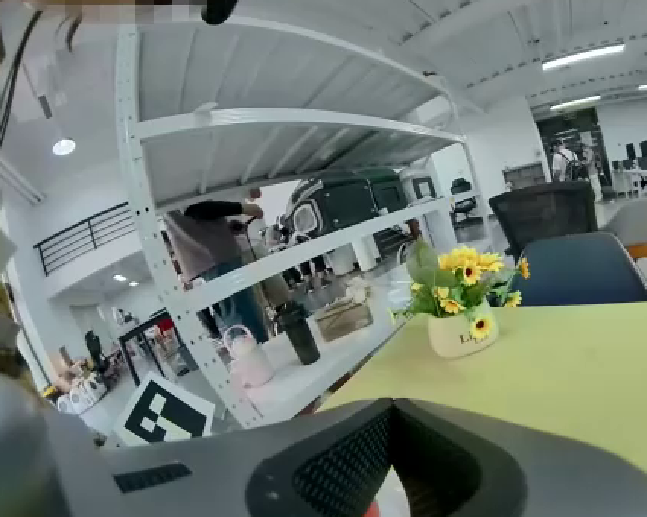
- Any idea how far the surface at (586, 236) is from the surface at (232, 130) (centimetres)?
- About 108 centimetres
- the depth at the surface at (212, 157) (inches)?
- About 32 inches
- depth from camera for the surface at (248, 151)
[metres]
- About 0.91 metres
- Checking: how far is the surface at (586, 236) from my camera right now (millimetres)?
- About 387 millimetres
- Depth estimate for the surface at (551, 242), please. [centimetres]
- About 47 centimetres
